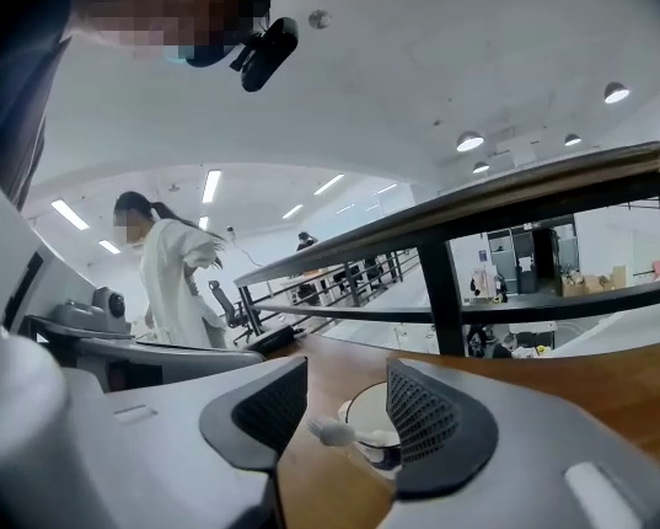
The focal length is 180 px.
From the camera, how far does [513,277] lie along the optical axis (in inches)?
180.53

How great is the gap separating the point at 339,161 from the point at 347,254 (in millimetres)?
2325

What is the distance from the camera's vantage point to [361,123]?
253.1 centimetres

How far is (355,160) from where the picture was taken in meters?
2.521

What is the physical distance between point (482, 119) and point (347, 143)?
3.428 meters

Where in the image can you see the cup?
(368, 413)

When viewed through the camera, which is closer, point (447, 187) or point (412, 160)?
point (412, 160)

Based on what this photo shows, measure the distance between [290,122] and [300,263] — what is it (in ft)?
6.591

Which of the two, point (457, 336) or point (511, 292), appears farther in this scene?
point (511, 292)

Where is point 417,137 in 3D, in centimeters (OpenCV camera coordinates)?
(194.1, -292.5, 346.5)

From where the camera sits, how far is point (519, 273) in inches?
175.06

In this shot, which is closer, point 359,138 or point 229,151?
point 229,151

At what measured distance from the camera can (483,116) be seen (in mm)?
2568

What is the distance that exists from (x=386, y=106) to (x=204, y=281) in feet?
20.018

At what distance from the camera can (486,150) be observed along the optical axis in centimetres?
367.8

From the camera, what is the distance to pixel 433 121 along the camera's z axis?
2924 mm

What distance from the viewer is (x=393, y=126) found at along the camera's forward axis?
3078mm

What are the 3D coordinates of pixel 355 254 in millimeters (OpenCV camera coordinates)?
(59, -24, 424)

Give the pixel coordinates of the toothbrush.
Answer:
(330,431)
